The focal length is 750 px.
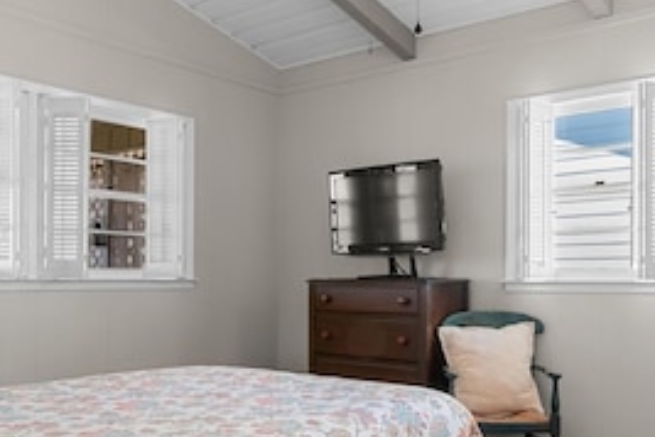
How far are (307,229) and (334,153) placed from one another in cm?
57

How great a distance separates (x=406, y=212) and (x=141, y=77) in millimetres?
1812

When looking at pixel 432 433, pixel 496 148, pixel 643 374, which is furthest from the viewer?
pixel 496 148

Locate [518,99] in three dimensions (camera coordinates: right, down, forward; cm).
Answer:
(112, -67, 435)

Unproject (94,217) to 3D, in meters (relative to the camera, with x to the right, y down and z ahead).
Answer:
(-1.38, 0.02, 4.64)

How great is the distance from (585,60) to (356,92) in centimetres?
160

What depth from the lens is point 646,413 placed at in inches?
146

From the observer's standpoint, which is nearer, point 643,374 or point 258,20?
point 643,374

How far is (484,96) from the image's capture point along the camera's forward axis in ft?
14.8

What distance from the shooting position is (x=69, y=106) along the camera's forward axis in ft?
14.5

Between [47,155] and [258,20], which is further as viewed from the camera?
[258,20]

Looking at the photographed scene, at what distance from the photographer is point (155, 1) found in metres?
4.90

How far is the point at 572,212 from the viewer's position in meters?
4.14

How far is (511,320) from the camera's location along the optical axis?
13.5ft

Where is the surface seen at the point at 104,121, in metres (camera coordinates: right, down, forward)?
(-1.31, -0.55, 4.69)

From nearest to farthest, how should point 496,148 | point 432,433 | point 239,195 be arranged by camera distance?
point 432,433 → point 496,148 → point 239,195

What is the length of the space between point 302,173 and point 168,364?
1.65 metres

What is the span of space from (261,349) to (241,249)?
74 cm

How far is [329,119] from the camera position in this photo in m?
5.30

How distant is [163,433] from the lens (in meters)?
1.97

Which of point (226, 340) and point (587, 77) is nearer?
point (587, 77)

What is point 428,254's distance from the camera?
15.2 feet

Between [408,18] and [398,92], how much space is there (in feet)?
1.47
